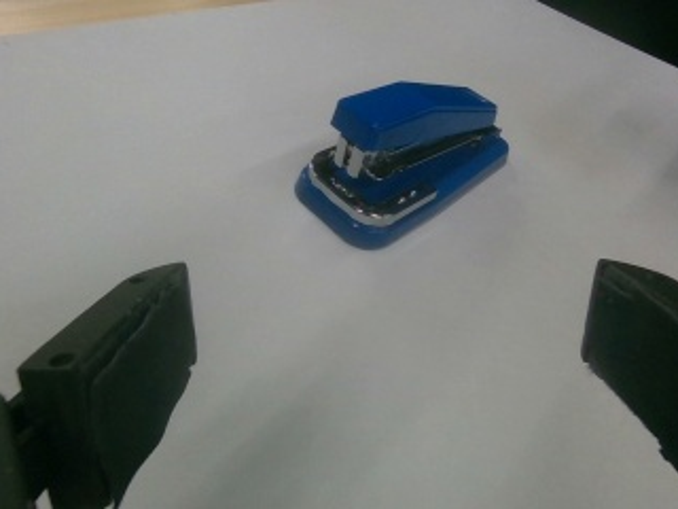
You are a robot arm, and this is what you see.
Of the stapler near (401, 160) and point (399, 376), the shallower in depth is point (399, 376).
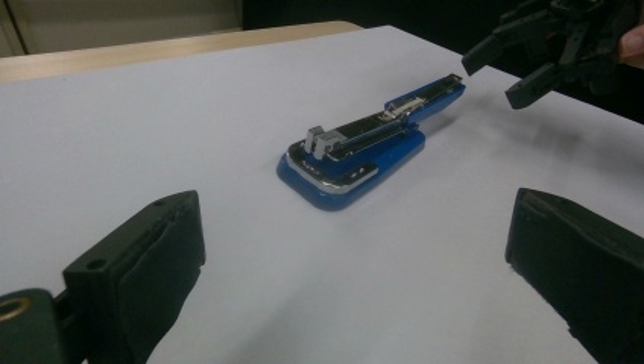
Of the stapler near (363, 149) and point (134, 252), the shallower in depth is point (134, 252).
